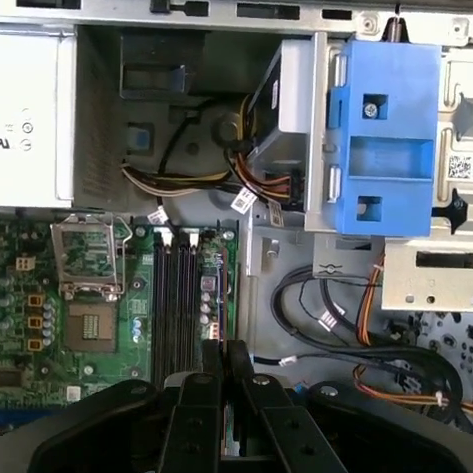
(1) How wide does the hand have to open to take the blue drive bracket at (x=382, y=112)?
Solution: about 0.046 m
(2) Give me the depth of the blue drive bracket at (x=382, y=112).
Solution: about 0.171 m
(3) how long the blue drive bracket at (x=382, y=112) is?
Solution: about 0.082 m
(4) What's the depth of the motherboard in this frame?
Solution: about 0.326 m
